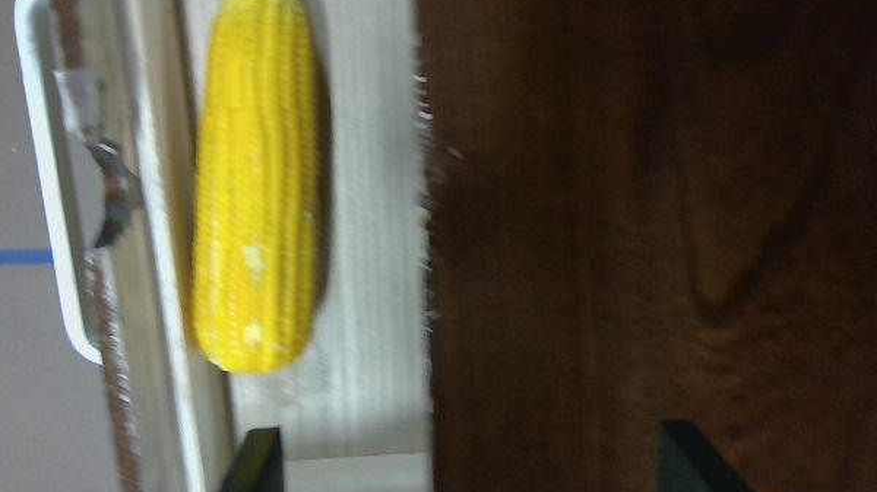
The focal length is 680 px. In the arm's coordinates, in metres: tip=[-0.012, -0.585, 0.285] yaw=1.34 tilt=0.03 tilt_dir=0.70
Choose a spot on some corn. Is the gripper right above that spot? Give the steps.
Corn: at (257, 155)
Spot straight below the gripper: (447, 345)
Error right in the image: about -0.069 m
Error up in the image: about 0.063 m
Image right, in the arm's axes = (cos(yaw), sin(yaw)) = (cos(1.34), sin(1.34)) = (0.229, 0.973)
Image up, in the arm's axes = (-sin(yaw), cos(yaw)) = (-0.973, 0.229)
Move = error right * image right + error up * image up = -0.069 * (0.229, 0.973) + 0.063 * (-0.973, 0.229) = (-0.077, -0.053) m
Goal = tip + move = (-0.012, -0.585) + (-0.077, -0.053) = (-0.089, -0.638) m
Distance to move = sqrt((-0.077)^2 + (-0.053)^2) = 0.093 m
Lined up (within 0.02 m)? 0.093 >= 0.02, so no
